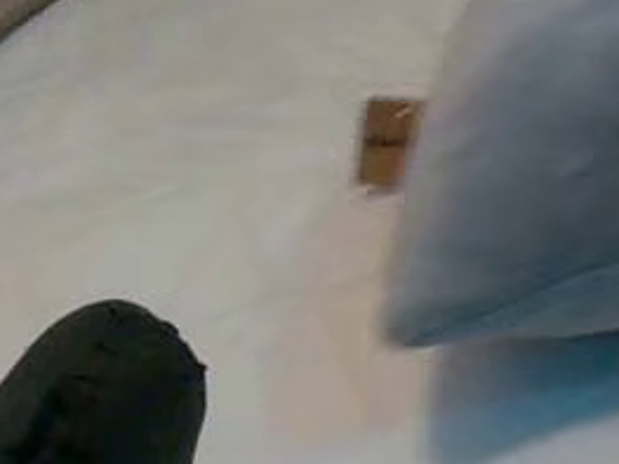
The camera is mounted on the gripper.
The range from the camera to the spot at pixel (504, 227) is 29.6 cm.
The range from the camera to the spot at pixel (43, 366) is 8.7 cm.
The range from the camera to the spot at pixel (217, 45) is 71.4 cm.
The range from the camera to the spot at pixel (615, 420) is 33.0 cm.
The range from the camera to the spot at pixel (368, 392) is 37.7 cm.
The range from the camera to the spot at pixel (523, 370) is 36.0 cm.
